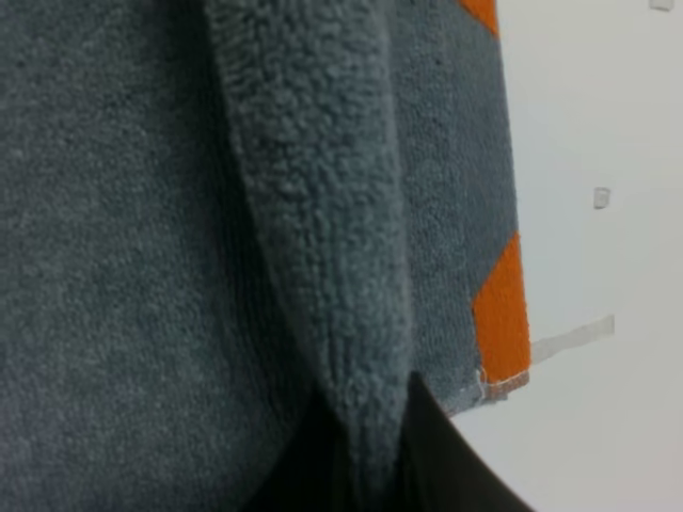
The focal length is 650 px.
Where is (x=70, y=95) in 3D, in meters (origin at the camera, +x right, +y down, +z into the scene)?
(-0.056, -0.033, 0.135)

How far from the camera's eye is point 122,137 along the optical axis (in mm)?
138

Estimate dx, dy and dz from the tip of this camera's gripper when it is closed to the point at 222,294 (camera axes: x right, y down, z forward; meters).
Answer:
(-0.028, -0.022, 0.017)

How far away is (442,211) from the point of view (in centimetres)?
16.1

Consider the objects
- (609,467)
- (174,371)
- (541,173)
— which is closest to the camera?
(609,467)

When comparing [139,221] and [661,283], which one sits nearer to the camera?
[139,221]

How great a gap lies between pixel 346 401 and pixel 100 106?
81 mm

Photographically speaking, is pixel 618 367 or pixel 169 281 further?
pixel 618 367

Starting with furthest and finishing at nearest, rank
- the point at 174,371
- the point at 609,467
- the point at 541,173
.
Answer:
the point at 541,173 → the point at 174,371 → the point at 609,467

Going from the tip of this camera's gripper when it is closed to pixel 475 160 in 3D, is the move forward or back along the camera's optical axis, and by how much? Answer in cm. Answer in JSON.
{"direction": "forward", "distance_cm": 4.5}

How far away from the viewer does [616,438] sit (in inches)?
3.76

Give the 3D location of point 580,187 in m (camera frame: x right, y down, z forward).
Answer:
(0.074, -0.022, 0.205)

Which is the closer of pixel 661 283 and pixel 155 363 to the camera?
pixel 155 363

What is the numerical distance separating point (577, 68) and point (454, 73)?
0.190 ft

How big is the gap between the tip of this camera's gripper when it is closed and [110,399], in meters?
0.052

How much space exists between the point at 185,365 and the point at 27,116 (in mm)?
60

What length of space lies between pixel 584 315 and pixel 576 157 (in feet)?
0.170

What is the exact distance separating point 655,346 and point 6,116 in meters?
0.207

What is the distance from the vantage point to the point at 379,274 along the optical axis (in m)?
0.109

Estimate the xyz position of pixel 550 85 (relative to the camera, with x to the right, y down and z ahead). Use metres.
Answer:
(0.061, -0.051, 0.195)

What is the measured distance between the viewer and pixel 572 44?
0.195 metres

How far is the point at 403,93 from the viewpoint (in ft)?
0.503

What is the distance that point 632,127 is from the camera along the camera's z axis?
0.678 ft

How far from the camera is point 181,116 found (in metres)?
0.138

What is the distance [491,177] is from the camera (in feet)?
0.558

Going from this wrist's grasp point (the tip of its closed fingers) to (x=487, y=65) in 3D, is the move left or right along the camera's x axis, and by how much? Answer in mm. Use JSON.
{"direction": "right", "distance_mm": 34}

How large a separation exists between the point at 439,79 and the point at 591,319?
0.105 m
